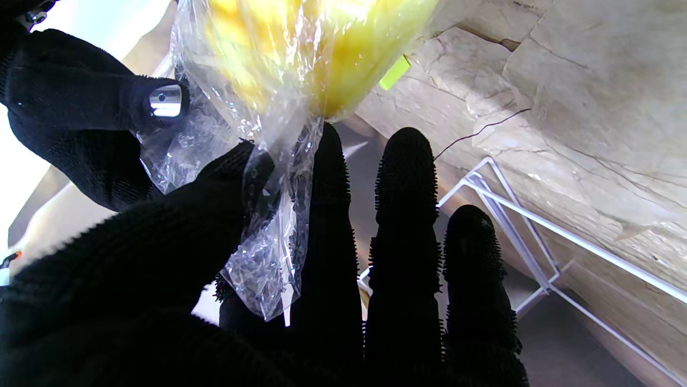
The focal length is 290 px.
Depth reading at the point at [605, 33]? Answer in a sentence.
From where the picture was taken, the point at [605, 33] is about 10.4 centimetres away.
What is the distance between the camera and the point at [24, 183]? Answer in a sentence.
In camera coordinates, the point at [24, 183] has a depth of 94.3 centimetres.
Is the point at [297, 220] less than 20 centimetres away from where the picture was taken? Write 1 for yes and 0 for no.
1
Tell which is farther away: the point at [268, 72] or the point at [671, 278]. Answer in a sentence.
Ranking the point at [268, 72] and the point at [671, 278] by depth, the farther comes out as the point at [671, 278].
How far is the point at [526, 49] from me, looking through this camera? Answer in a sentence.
The point at [526, 49] lies at roughly 13.7 centimetres from the camera.
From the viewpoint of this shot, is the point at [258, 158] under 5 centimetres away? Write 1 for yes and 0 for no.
0
